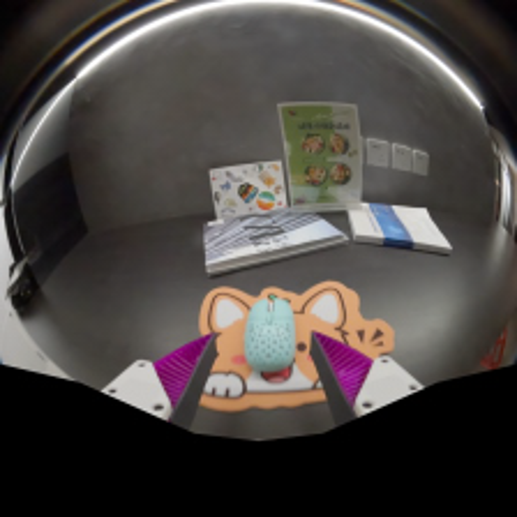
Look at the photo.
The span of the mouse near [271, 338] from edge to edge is 5.3 centimeters.
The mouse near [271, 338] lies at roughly 20.1 centimeters from the camera.
